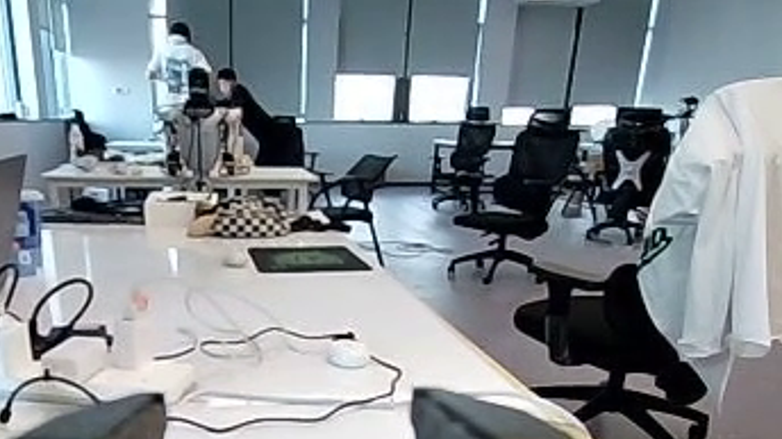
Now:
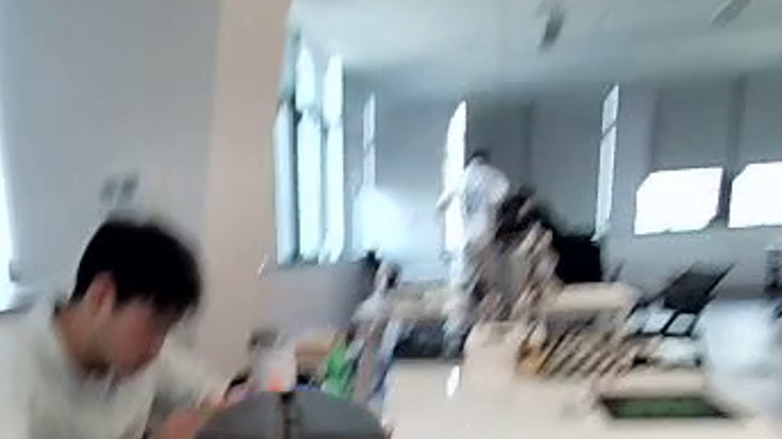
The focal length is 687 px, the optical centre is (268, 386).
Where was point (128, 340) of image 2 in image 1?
out of view
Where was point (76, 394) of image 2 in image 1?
out of view
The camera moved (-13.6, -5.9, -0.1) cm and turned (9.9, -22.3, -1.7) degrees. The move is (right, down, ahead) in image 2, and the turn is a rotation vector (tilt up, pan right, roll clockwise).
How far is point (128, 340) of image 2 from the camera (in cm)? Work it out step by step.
Same point in image 1: out of view, so can't triangulate
Estimated depth ≈ 121.6 cm
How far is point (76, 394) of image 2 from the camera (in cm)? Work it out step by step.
Same point in image 1: out of view, so can't triangulate
Estimated depth ≈ 128.0 cm
